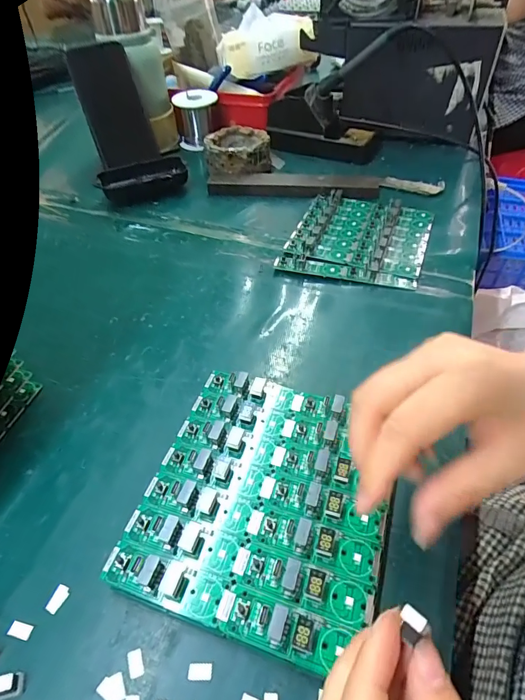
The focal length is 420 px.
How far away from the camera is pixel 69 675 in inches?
8.13

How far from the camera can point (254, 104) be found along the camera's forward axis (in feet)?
1.950

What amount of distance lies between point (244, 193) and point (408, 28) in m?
0.265

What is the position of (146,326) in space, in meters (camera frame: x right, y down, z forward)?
(-0.104, -0.021, 0.371)

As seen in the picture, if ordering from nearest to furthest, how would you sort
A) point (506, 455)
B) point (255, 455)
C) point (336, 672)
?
point (336, 672) → point (506, 455) → point (255, 455)

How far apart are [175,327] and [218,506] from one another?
176 mm

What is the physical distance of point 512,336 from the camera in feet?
2.957

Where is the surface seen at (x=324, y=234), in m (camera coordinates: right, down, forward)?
(0.067, -0.125, 0.447)

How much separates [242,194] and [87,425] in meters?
0.345

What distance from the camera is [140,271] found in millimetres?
428

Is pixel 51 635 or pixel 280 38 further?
pixel 280 38

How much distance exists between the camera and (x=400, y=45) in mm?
503

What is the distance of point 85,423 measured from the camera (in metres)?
0.302

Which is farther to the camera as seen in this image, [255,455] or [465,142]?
[465,142]

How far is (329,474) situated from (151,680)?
138 mm

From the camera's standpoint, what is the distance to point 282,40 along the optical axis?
595mm

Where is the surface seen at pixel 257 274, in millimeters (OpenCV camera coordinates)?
(-4, -75, 413)

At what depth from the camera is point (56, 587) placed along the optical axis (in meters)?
0.232

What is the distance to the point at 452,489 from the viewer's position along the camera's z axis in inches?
6.89

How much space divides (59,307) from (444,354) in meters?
0.340

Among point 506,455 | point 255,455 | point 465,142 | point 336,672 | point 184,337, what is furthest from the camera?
point 465,142

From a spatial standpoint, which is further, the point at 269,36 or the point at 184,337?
the point at 269,36

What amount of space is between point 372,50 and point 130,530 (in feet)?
1.919
